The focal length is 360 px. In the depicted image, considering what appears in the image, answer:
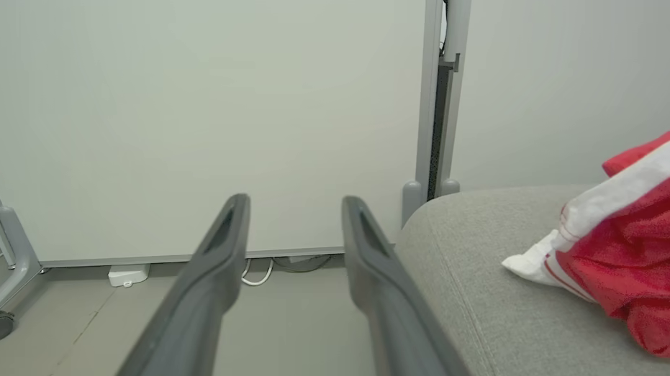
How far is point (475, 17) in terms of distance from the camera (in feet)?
2.16

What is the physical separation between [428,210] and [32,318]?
93.7cm

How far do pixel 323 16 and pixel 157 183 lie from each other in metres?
0.50

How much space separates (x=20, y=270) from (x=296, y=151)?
2.493 feet

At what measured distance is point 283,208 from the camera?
31.80 inches

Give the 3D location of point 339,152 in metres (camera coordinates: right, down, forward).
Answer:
(0.006, -0.075, 0.757)

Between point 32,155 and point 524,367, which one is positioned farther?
point 32,155

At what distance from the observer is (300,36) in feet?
2.13

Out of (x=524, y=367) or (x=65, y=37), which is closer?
(x=524, y=367)

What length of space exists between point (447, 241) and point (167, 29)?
0.60 meters

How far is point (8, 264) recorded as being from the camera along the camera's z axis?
0.94m

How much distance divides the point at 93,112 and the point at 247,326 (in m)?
0.56

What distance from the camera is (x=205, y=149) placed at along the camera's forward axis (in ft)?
2.40

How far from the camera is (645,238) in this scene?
0.25 m

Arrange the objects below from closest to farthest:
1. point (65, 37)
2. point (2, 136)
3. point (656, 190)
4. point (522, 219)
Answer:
point (656, 190), point (522, 219), point (65, 37), point (2, 136)

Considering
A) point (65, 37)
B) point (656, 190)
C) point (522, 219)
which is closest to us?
point (656, 190)

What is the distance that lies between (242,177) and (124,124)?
0.27 meters

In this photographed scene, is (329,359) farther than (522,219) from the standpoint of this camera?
Yes

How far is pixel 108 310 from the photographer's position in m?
0.79

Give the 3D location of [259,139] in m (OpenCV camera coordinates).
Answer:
(-0.161, -0.103, 0.731)

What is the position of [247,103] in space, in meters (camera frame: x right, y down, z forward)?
(-0.178, -0.171, 0.696)

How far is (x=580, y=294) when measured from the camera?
11.64 inches

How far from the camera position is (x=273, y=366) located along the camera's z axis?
663 mm
